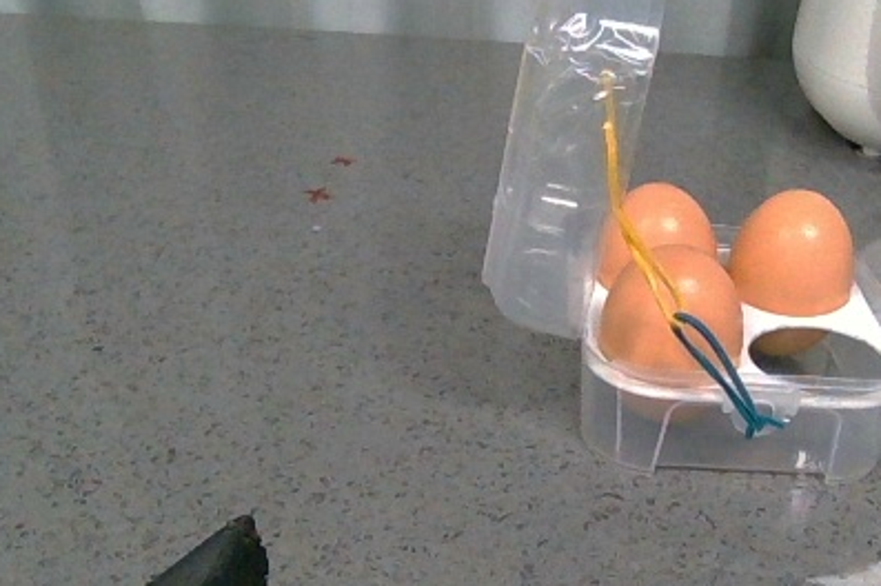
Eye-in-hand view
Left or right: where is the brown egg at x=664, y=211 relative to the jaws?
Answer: Right.
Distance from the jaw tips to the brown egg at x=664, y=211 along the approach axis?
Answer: 196 millimeters.
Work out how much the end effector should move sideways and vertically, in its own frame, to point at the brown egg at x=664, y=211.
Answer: Right by 30 millimeters, then down by 32 millimeters.
